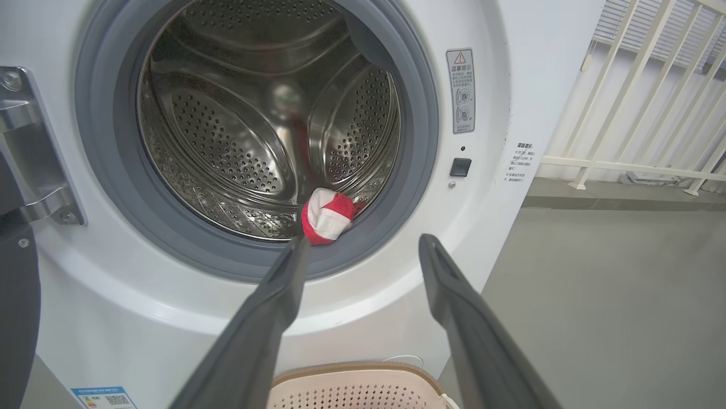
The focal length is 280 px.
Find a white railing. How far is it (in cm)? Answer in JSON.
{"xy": [661, 129], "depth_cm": 136.0}
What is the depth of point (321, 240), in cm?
38.6
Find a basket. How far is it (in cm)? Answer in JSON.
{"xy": [359, 385], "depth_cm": 43.7}
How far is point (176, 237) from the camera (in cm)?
30.8
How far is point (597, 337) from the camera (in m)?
0.796
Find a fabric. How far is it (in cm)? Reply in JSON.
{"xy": [329, 209], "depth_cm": 38.9}
